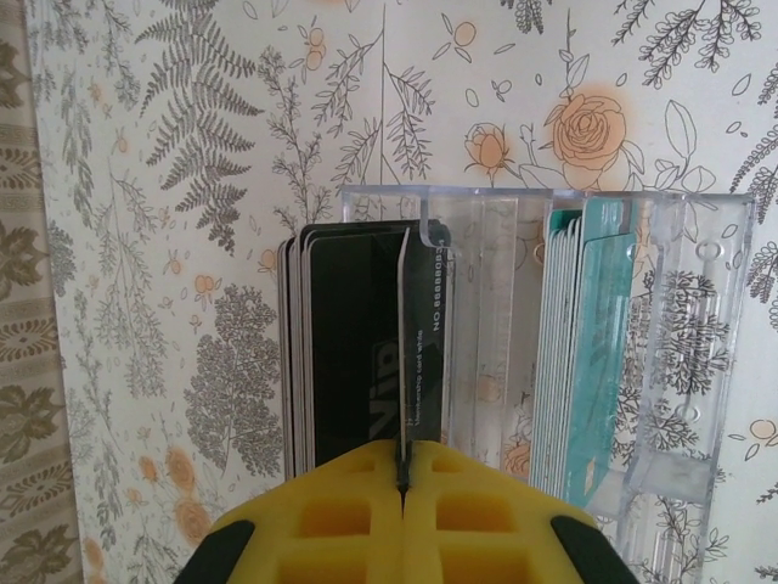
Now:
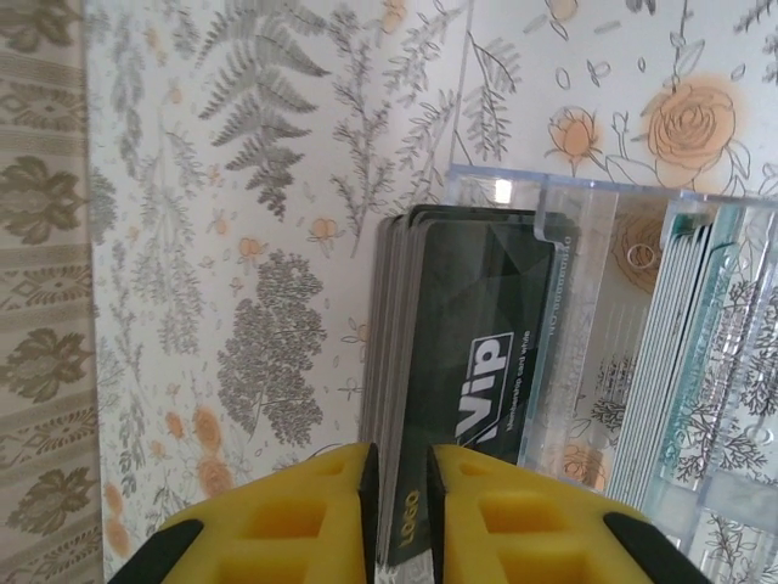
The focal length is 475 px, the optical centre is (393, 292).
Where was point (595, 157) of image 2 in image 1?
[509, 167]
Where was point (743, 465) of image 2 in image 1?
[678, 444]
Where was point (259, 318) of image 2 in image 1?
[220, 352]
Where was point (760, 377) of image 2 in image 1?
[681, 358]
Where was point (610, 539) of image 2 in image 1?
on the gripper
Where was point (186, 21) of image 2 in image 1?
[126, 74]
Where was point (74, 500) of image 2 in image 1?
[54, 561]
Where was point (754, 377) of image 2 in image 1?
[676, 359]
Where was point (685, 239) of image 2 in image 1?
[562, 233]
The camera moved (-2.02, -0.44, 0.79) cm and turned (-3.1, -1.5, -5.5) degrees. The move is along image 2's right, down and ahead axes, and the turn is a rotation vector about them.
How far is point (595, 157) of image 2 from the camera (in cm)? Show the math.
Match in image 1: (509, 167)
Lens distortion: small
Corrected for the turn = (509, 167) rotated by (3.1, 1.5, 5.5) degrees = (537, 151)
Disparity in x = 537 - 595 = -58 px
Pixels from centre = 537 - 393 = 144 px
Depth = (focal length * move right - pixels from centre * move ahead) / disparity = (475 * (-2.02) - 144 * 0.79) / (-58) = (-959.5 - 113.76) / (-58) = -1073.26 / (-58) = 18.5 cm
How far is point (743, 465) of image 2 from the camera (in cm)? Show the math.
Match in image 1: (678, 444)
Lens distortion: small
Corrected for the turn = (678, 444) rotated by (3.1, 1.5, 5.5) degrees = (675, 445)
Disparity in x = 675 - 743 = -68 px
Pixels from centre = 675 - 393 = 282 px
Depth = (focal length * move right - pixels from centre * move ahead) / disparity = (475 * (-2.02) - 282 * 0.79) / (-68) = (-959.5 - 222.78) / (-68) = -1182.28 / (-68) = 17.4 cm
